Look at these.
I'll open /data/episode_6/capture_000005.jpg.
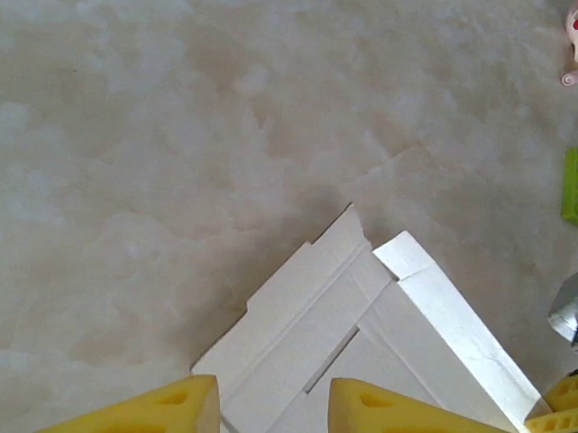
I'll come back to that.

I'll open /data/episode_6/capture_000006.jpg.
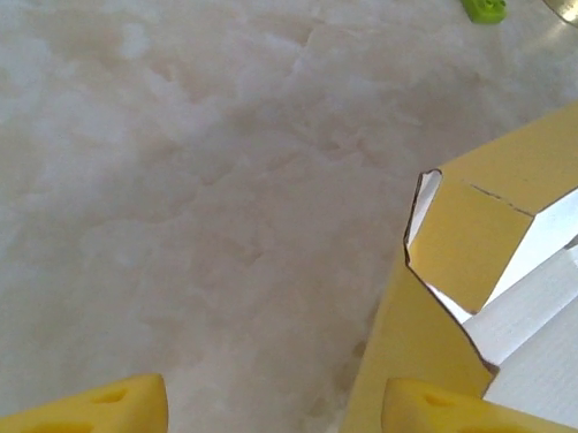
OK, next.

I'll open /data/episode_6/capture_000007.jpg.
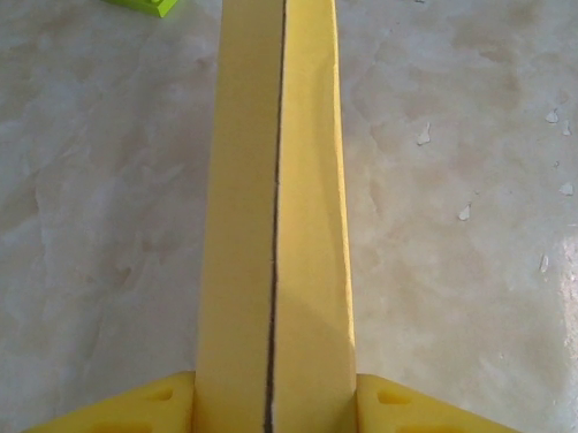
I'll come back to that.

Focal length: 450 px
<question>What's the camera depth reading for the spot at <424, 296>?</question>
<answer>roughly 22.2 cm</answer>
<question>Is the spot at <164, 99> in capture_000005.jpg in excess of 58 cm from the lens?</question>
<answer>nope</answer>
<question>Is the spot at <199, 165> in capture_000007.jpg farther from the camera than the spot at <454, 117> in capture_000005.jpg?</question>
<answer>nope</answer>
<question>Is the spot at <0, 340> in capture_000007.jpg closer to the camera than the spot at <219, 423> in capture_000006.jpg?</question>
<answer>nope</answer>
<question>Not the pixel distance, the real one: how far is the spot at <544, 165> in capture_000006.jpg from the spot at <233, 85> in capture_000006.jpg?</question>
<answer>roughly 17.7 cm</answer>
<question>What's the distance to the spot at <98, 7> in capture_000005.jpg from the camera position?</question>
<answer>roughly 24.4 cm</answer>
